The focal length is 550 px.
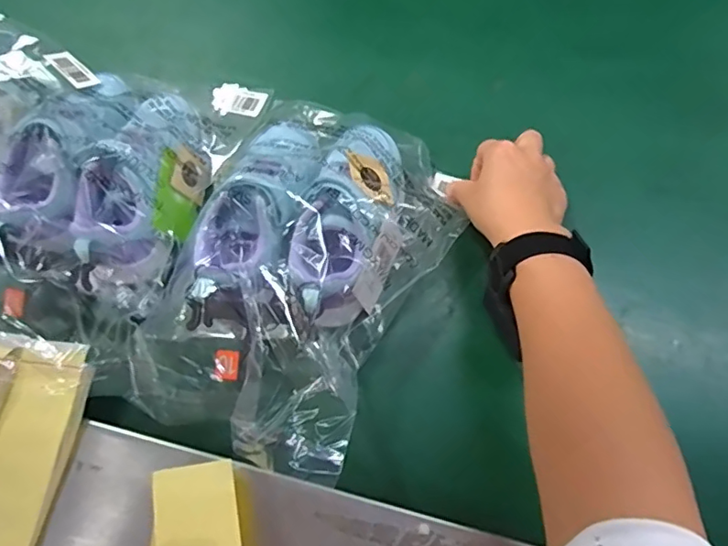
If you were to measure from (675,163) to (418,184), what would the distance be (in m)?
0.251

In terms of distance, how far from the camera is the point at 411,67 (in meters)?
0.579

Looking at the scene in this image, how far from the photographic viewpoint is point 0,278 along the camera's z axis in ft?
1.498

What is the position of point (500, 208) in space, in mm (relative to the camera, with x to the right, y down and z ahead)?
(106, -50, 423)

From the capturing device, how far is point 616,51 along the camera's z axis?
560mm

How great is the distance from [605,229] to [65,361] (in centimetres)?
46.7

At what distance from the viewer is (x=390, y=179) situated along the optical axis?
19.06 inches

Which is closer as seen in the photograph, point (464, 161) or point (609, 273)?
point (609, 273)

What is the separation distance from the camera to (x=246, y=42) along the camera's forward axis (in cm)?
60.2

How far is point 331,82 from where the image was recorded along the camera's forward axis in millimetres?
588

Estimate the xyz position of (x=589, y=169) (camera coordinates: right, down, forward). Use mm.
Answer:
(218, -100, 524)

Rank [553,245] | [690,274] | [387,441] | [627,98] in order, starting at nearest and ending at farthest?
1. [553,245]
2. [387,441]
3. [690,274]
4. [627,98]

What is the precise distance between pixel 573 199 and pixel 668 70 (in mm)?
177

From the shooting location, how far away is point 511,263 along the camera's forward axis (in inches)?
14.57

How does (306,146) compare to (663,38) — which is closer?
(306,146)

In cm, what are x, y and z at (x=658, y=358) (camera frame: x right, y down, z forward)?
(24.1, 7.0, 44.2)

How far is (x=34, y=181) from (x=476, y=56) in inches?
17.05

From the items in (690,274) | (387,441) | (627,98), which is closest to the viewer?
(387,441)

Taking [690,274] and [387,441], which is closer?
[387,441]

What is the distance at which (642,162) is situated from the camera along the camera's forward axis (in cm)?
52.2

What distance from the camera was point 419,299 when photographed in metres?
0.472

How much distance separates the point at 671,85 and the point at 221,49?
0.469 meters

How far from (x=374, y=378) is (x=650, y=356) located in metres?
0.226
